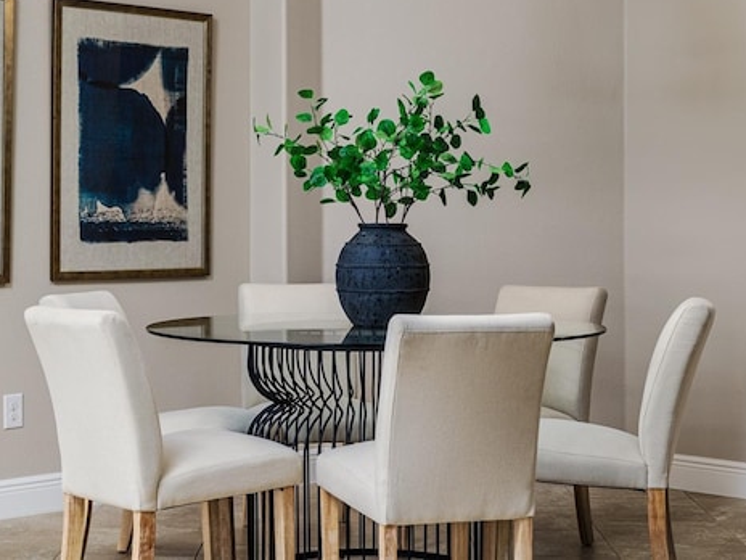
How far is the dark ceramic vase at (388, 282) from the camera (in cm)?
324.2
